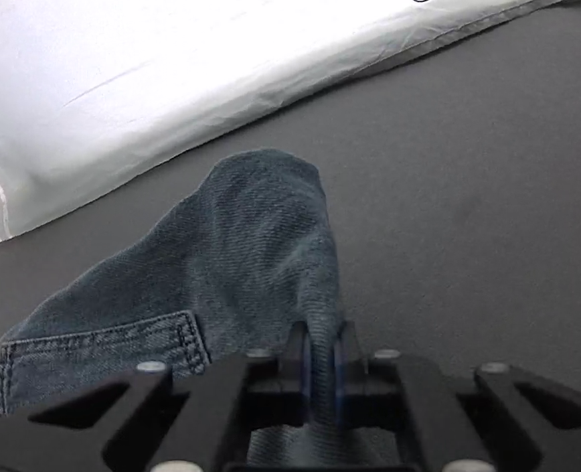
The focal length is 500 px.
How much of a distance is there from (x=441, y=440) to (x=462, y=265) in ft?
0.677

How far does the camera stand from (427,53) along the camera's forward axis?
418 mm

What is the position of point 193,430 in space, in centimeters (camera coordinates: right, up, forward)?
(-1.5, -3.0, 7.1)

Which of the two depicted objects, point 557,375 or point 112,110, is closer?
point 557,375

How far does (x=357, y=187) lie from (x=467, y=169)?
0.245 ft

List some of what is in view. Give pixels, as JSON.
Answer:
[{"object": "jeans", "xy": [250, 239]}]

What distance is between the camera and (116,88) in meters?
0.407

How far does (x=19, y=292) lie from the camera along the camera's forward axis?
15.43 inches

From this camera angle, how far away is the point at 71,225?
0.432m

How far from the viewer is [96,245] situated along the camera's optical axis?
0.395 m

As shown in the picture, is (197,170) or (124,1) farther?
(197,170)

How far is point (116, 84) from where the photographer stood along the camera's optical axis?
1.325ft

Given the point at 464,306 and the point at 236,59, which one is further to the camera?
the point at 236,59

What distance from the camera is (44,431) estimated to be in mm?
65

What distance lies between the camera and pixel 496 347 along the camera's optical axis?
0.722ft

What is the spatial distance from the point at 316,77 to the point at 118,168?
19.9 centimetres

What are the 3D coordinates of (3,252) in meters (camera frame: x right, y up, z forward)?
(-0.293, -0.021, 0.449)

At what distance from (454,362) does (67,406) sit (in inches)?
7.39
